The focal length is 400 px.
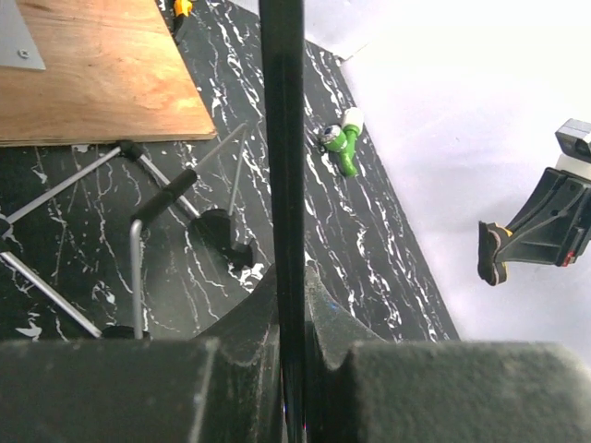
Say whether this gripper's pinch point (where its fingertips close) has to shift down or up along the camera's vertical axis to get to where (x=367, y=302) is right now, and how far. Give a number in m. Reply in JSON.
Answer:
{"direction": "down", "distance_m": 0.098}

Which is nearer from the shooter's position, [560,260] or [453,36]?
[560,260]

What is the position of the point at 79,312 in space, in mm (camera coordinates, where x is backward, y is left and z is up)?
(-279, 151, -64)

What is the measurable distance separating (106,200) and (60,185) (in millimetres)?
37

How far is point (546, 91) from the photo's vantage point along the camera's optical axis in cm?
73.3

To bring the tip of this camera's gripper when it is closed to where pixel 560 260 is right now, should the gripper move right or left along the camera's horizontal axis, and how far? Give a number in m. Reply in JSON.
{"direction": "right", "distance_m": 0.307}

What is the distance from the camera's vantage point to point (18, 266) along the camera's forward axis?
0.848 ft

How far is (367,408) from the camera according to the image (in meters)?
0.031

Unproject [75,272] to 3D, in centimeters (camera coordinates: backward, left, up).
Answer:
(-28.7, 15.9, -3.7)

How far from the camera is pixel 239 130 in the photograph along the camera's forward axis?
1.678 feet

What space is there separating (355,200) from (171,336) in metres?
0.437

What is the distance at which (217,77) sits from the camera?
52.3cm

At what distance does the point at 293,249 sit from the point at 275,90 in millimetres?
28

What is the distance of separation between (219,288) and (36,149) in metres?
0.190

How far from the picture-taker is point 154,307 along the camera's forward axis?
0.323m

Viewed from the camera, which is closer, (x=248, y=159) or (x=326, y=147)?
(x=248, y=159)

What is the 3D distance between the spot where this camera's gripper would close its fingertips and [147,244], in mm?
230

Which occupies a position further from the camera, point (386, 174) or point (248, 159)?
point (386, 174)

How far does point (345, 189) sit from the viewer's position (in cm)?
67.4

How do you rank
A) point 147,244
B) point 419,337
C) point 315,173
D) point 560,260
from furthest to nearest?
1. point 419,337
2. point 315,173
3. point 560,260
4. point 147,244

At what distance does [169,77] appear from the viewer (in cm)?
43.1

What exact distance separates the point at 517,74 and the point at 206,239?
0.696m

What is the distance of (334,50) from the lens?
89.9 centimetres

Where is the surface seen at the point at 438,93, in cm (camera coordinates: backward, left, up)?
(-84.4, -30.3, 27.1)

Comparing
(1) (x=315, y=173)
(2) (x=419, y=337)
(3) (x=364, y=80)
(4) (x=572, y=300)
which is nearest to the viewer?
(1) (x=315, y=173)

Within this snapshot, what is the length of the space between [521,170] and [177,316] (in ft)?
2.338

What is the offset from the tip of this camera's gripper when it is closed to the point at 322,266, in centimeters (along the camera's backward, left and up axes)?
(-38.0, -3.8, -4.0)
